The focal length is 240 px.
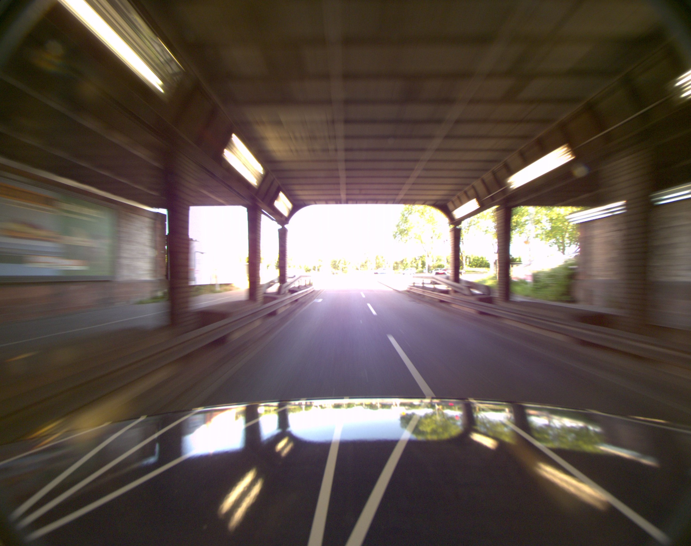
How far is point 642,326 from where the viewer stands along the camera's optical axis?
3843 millimetres

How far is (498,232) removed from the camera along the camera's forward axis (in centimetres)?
743

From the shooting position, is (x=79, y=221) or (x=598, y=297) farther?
(x=598, y=297)

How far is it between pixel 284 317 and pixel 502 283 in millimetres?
7136

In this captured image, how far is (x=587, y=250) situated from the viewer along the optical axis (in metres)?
11.1

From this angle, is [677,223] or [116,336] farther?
[677,223]

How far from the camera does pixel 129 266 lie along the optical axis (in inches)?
397

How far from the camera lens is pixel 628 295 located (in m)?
4.00

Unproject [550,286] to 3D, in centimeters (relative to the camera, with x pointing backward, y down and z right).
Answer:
(-1294, 60, 1083)

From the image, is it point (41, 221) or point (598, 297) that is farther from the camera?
point (598, 297)

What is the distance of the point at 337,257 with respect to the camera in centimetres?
7929

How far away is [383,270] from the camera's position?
71.6 meters

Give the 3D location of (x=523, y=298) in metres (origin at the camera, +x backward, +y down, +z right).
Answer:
(-14.61, 1.39, 10.66)

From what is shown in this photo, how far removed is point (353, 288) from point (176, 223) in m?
20.4

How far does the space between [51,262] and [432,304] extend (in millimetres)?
14271

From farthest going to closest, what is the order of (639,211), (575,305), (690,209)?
1. (575,305)
2. (690,209)
3. (639,211)

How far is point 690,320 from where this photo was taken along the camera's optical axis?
7644mm

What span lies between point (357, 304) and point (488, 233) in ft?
258

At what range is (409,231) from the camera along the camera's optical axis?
67263 mm

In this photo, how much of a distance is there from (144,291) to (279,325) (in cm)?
759

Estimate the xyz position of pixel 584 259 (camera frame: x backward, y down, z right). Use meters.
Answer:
(-11.17, -0.75, 10.95)

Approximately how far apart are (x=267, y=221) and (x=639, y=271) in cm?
1020

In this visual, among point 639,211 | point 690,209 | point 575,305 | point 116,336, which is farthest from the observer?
point 575,305
